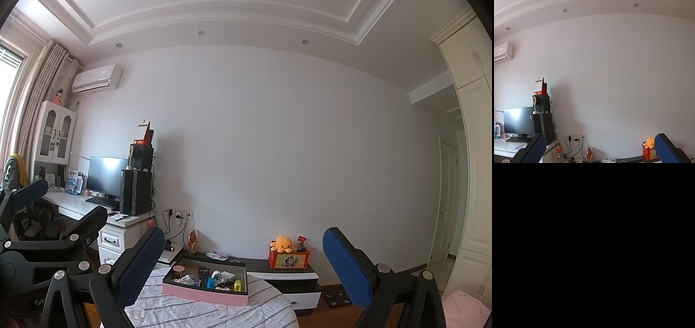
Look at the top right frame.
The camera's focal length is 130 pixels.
Out of the spot at column 595, row 120 and the orange plush located at column 649, row 142, which is closer in? Format: JSON
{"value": "orange plush located at column 649, row 142"}
Does the camera see the spot at column 498, row 95 from a shorter distance than the red box located at column 650, row 153? Format: JSON
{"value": false}
What's the depth to the spot at column 551, row 130, in feet? Format: JSON
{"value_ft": 4.8}
how far away is the spot at column 526, row 1 from the camera in this shot
In feet, please. Format: JSON
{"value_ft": 4.8}
Judge whether the spot at column 559, row 98 lies more than 3.3 feet away from the camera. Format: JSON
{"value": true}
How far off is the spot at column 595, row 102 from whoever took this picture, in feet? Format: JSON
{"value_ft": 5.4}
Distance, the orange plush located at column 649, row 142 to the spot at column 614, row 22, in feet? Format: JSON
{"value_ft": 5.9}
Estimate the camera's range to the spot at column 614, row 22. In feet, please. Format: JSON
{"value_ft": 6.3}
